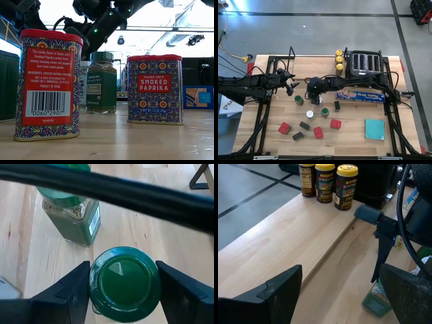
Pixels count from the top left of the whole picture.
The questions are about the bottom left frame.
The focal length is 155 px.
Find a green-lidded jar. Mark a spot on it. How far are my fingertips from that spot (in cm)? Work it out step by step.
Where the fingertips would meet: at (122, 267), depth ≈ 10.9 cm
Green-lidded jar: at (125, 283), depth ≈ 8.7 cm
Ahead = object depth − fingertip depth = 8.7 − 10.9 = -2.2 cm
Right of the fingertips ≈ -0.1 cm
Down from the fingertips ≈ 0.5 cm
Distance = √(ahead² + right² + down²) = √((-2.2)² + (-0.1)² + 0.5²) = 2.3 cm
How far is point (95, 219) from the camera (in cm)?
18.3
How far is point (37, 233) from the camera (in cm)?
22.0
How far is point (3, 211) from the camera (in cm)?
23.3
